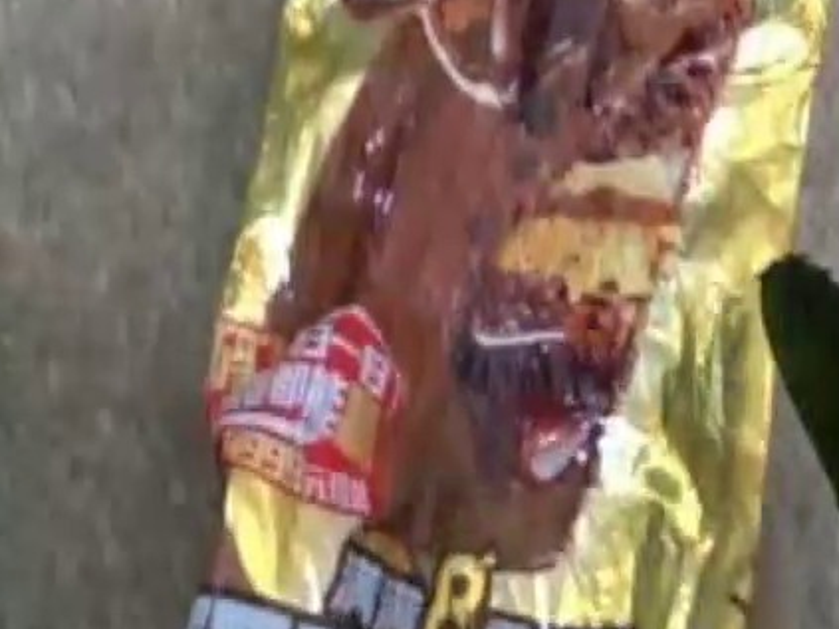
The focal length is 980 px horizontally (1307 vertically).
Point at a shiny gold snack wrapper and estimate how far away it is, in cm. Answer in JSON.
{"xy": [486, 389], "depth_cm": 12.2}
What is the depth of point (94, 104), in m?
0.136
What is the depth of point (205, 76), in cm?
14.1
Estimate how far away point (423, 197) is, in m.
0.126
